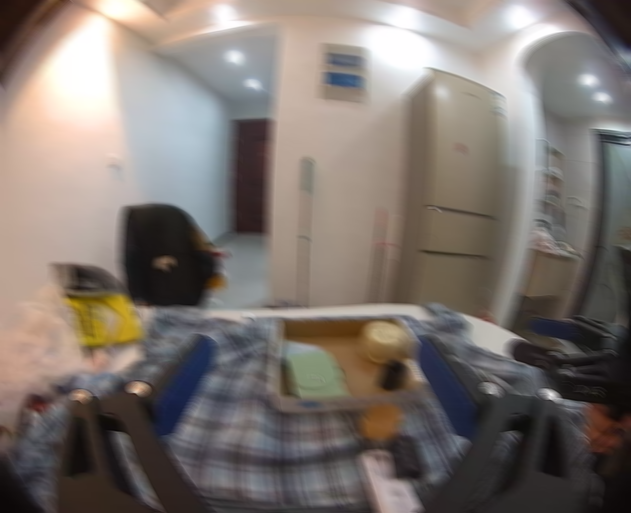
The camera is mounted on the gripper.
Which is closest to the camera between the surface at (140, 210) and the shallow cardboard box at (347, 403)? shallow cardboard box at (347, 403)
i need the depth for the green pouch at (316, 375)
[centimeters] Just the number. 32.8
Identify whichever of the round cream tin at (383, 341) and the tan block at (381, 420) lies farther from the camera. round cream tin
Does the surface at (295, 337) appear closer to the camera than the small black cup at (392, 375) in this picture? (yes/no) no
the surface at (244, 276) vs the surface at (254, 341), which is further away surface at (244, 276)
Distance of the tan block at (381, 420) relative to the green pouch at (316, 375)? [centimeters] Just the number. 11.9
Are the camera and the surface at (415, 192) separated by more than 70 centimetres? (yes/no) yes
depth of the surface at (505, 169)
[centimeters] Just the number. 126.8
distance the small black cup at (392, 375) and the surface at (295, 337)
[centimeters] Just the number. 20.4
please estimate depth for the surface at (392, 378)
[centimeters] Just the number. 31.7
